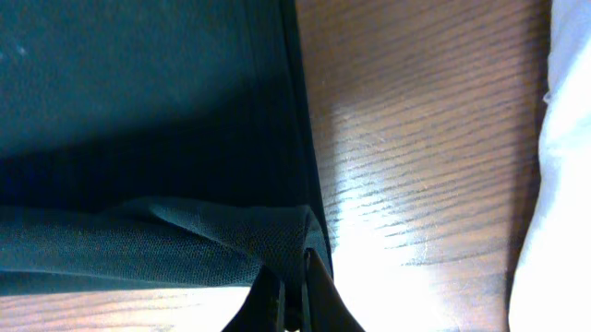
depth from camera for point (389, 292)
Give it in centimetres. Point (389, 292) sits about 18.1cm away.
point (522, 206) or point (372, 55) nearer to camera Point (372, 55) is closest.
Verify: point (259, 105) has smaller depth from the camera than point (69, 293). Reply YES or NO. YES.
I'd like the distance from the camera to point (119, 172). Give it in centimetres. 16.3cm, roughly.
